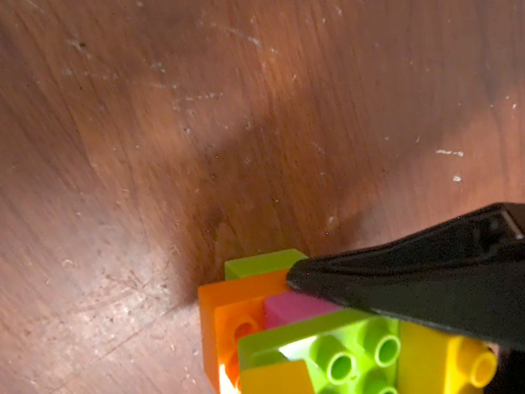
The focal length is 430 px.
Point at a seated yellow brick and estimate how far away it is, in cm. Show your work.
Location: (447, 365)
Edge pixels: (398, 381), (483, 391)
Apparent size = sqrt((483 - 398)^2 + (391 - 381)^2) = 86 px
Real size ≈ 2.5 cm
Depth = focal length * real size / apparent size = 430 * 2.5 / 86 = 12.5 cm
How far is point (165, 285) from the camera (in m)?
0.165
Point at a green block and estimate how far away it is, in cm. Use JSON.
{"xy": [346, 342], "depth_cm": 13.0}
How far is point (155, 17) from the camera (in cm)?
13.3
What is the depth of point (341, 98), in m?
0.171
